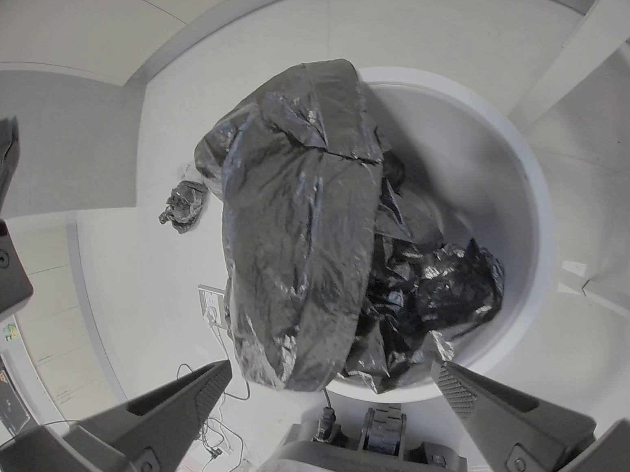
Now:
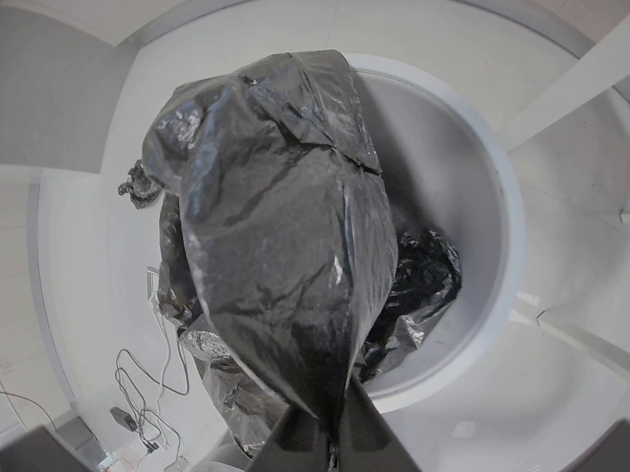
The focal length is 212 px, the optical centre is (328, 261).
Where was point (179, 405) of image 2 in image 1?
[241, 410]
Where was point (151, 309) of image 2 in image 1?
[206, 324]
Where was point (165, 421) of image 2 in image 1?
[227, 427]
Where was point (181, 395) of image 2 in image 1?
[242, 400]
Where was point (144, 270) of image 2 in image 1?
[196, 288]
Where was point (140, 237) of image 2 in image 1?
[187, 260]
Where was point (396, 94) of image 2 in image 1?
[408, 96]
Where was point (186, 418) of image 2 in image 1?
[248, 421]
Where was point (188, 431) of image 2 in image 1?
[251, 433]
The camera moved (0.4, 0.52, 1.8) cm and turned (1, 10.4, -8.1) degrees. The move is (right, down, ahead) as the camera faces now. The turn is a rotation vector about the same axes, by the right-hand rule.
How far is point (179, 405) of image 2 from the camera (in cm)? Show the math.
Match in image 1: (241, 410)
Lens distortion: too large to triangulate
Estimated depth ≈ 49.8 cm
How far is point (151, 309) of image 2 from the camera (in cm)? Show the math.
Match in image 1: (206, 324)
Lens distortion: too large to triangulate
Estimated depth ≈ 46.7 cm
